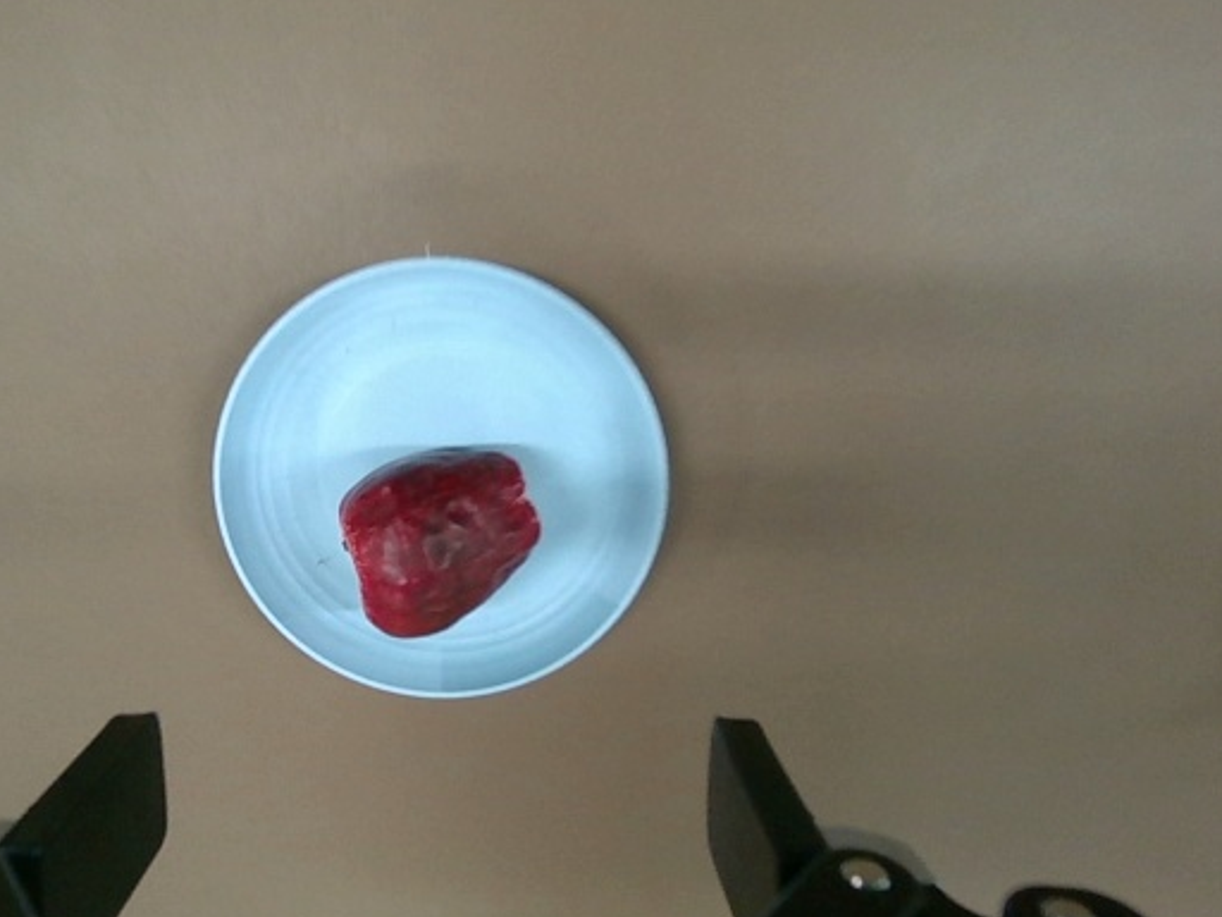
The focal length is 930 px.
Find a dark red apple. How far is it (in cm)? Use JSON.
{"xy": [442, 521], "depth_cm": 37.1}
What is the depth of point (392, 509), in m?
0.372
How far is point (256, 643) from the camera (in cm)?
45.5
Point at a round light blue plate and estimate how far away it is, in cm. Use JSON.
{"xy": [416, 354], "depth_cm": 41.9}
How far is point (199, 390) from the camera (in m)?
0.430
